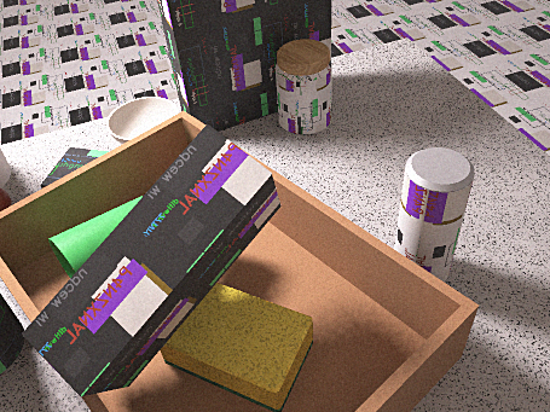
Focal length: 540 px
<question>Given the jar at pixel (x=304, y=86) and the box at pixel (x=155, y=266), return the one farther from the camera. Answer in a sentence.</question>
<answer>That's the jar.</answer>
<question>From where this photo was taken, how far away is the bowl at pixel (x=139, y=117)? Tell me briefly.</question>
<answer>Roughly 73.3 cm.</answer>
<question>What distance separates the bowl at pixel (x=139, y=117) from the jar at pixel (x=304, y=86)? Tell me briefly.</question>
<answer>23.9 cm</answer>
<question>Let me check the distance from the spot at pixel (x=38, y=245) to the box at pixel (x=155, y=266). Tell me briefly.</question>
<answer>Around 26.1 cm.</answer>
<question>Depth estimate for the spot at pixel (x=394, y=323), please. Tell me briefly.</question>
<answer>Depth: 49.5 cm.</answer>
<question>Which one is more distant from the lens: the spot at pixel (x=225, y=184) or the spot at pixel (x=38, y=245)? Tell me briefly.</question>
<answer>The spot at pixel (x=38, y=245), I'd say.</answer>
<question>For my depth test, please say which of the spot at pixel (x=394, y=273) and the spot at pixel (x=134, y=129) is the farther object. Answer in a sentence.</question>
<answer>The spot at pixel (x=134, y=129) lies farther out.</answer>
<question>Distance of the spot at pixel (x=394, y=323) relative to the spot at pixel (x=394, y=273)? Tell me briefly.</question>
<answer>About 5.8 cm.</answer>
